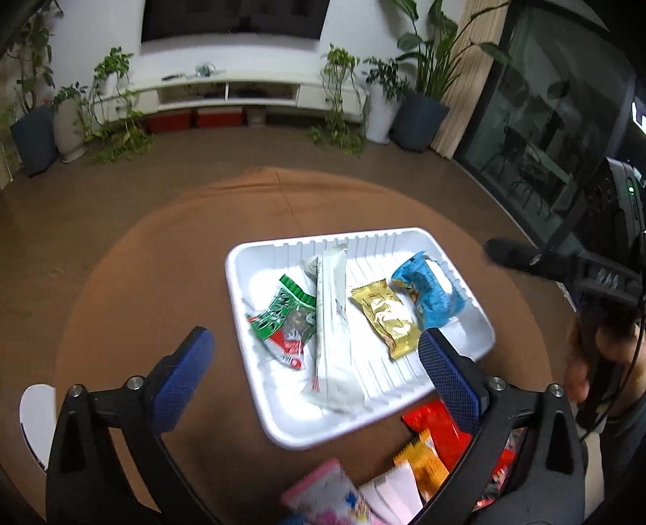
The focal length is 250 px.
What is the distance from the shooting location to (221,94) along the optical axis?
133.7 centimetres

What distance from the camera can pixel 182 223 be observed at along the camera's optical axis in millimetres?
285

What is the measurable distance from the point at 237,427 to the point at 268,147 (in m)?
1.558

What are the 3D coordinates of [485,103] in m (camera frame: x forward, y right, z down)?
(1.766, 1.813, -1.691)

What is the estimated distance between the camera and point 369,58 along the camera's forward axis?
56.79 inches

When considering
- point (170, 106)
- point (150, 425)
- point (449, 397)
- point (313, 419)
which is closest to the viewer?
point (150, 425)

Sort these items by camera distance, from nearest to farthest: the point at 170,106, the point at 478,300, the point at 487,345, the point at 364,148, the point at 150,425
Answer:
the point at 150,425 < the point at 487,345 < the point at 478,300 < the point at 170,106 < the point at 364,148

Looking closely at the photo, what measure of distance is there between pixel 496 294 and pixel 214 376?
42.5 cm

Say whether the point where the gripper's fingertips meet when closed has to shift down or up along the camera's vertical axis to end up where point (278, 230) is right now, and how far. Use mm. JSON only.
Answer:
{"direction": "up", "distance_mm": 76}

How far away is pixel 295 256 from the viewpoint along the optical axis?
0.269 meters

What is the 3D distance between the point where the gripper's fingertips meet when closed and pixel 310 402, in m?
0.101

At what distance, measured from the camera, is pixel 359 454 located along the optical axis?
0.164 m

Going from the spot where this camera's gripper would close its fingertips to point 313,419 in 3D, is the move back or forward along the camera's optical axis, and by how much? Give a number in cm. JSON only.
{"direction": "forward", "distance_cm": 4.8}

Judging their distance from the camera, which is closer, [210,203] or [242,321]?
[242,321]

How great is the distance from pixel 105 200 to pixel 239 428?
51.64 inches

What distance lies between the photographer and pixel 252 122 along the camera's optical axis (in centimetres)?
157.3

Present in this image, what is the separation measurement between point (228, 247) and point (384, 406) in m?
0.234

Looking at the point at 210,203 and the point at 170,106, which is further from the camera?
the point at 170,106

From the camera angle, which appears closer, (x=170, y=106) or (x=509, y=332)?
(x=509, y=332)

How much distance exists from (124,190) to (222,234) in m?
1.142

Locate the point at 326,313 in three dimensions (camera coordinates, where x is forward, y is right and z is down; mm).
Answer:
(212, 9, 43)

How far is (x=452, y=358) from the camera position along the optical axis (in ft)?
0.253

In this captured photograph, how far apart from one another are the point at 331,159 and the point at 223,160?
665 millimetres

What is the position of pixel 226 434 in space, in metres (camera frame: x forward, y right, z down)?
(0.155, -0.071, 0.138)

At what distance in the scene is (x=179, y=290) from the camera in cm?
22.9

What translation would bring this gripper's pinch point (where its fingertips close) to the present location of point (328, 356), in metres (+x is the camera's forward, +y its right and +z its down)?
(0.056, 0.010, 0.039)

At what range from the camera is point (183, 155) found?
1.238m
